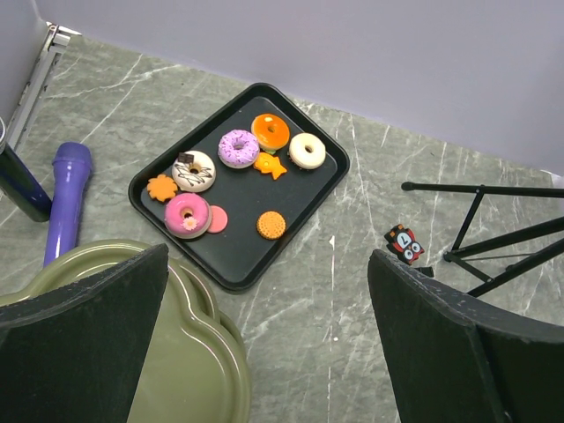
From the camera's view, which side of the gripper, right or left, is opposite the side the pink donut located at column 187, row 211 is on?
right
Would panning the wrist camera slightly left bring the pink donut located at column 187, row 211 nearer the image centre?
yes
